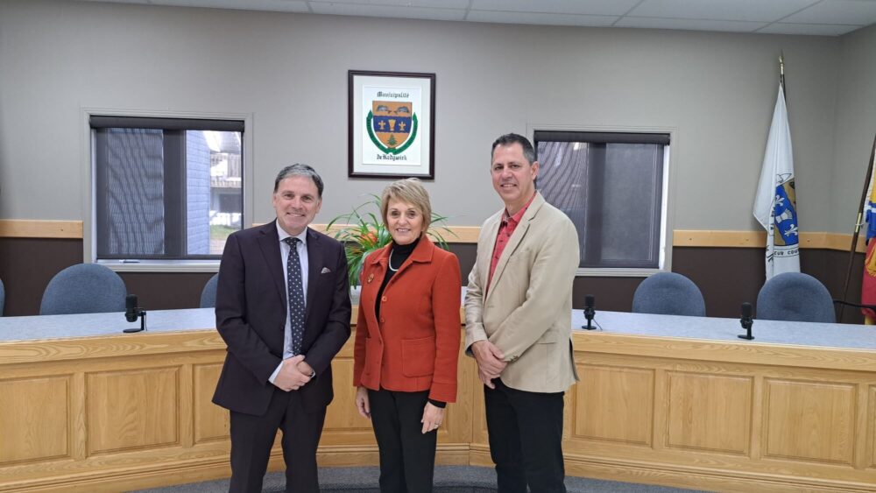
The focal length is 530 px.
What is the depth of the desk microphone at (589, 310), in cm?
263.9
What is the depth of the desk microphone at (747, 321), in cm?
242.6
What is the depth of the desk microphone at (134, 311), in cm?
240.4
